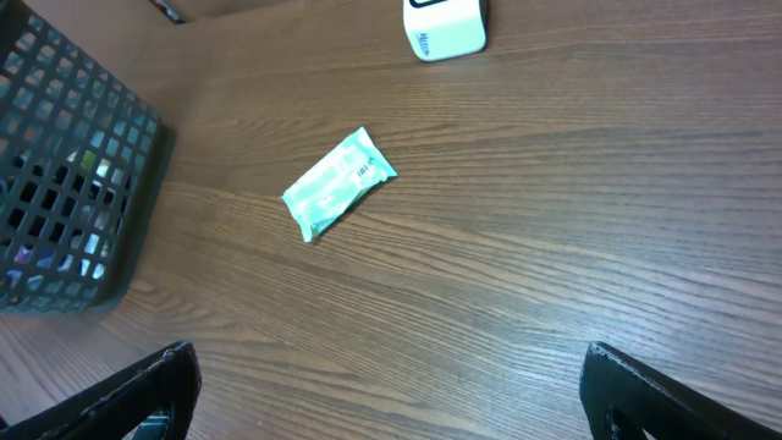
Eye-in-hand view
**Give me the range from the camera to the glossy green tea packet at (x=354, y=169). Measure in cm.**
Approx. 45.7 cm.

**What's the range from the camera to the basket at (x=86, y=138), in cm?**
Approx. 56.2 cm.

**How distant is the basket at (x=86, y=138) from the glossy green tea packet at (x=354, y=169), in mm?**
Approx. 412 mm.

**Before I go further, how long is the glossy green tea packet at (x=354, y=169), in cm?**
Approx. 12.8 cm.

